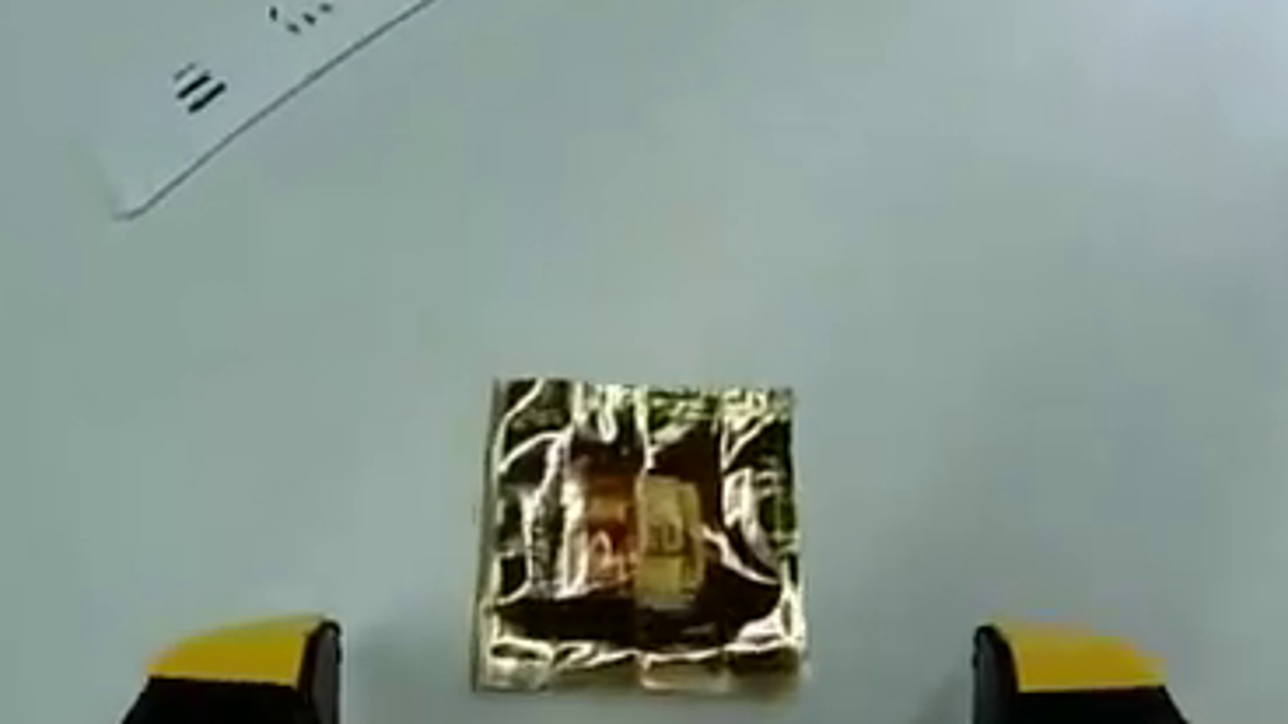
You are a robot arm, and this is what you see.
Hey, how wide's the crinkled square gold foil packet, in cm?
It measures about 6.2 centimetres.
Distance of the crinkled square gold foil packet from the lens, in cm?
It's roughly 14.2 centimetres from the lens.
